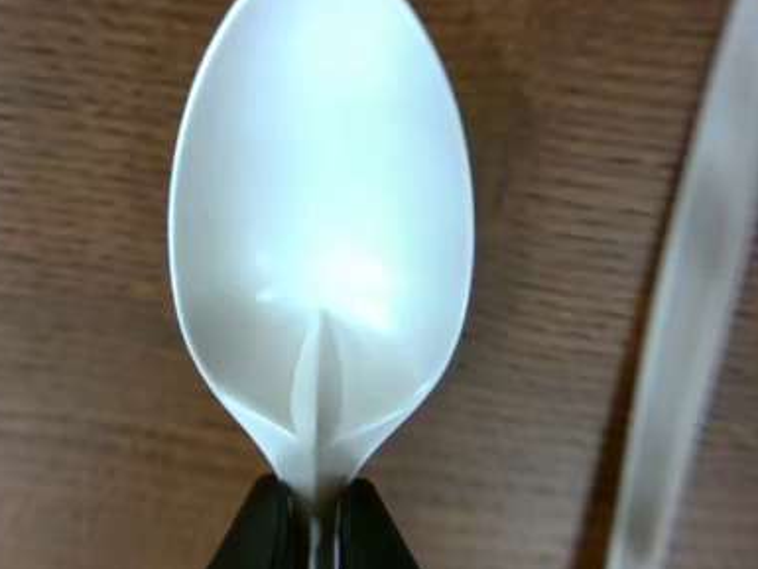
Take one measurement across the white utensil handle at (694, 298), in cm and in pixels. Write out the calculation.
Actual span ≈ 1.2 cm
Edge pixels: (656, 289), (733, 308)
Span in pixels = sqrt((733 - 656)^2 + (308 - 289)^2) = 79 px
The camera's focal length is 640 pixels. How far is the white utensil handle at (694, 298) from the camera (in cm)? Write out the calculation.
Depth = focal length * actual span / span in pixels = 640 * 1.2 / 79 = 9.7 cm
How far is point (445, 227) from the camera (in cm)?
8.4
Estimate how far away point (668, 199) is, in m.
0.090
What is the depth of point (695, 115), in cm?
8.7
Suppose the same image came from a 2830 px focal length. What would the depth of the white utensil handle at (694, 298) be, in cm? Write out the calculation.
Depth = focal length * actual span / span in pixels = 2830 * 1.2 / 79 = 43.0 cm
